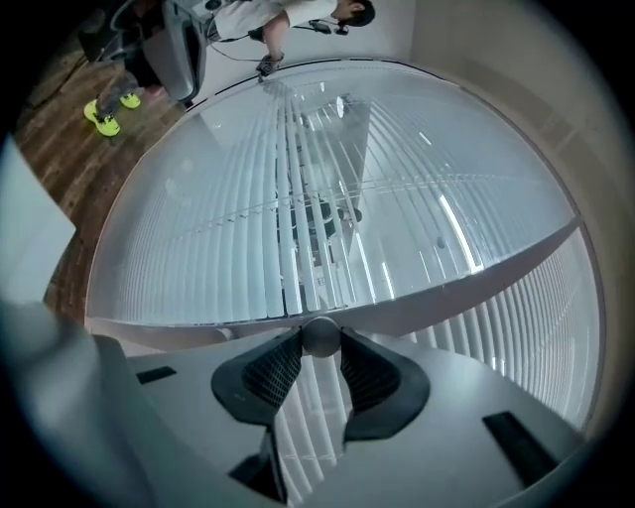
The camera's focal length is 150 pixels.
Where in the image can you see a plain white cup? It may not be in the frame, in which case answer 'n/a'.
n/a
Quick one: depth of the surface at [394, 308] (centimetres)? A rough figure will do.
~13cm
